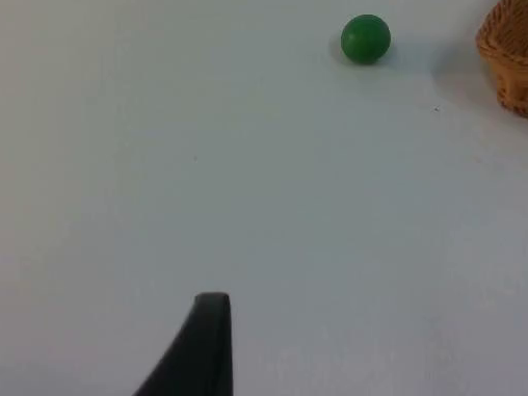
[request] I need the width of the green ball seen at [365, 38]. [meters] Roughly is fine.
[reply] About 0.04 metres
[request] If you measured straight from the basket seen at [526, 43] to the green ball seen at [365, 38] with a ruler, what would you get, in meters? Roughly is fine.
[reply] About 0.15 metres
